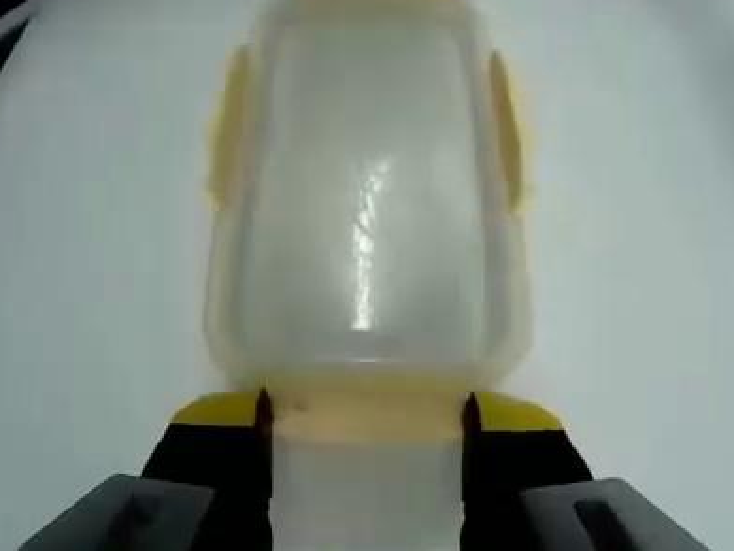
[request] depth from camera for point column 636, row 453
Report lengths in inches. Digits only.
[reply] 5.1
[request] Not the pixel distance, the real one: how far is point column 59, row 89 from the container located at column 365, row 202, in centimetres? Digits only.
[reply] 19.0
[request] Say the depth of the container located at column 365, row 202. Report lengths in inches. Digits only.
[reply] 5.5
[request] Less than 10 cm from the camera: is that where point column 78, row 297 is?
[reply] no
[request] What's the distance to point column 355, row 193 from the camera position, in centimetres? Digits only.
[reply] 14.0
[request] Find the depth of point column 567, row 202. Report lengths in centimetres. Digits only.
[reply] 15.2
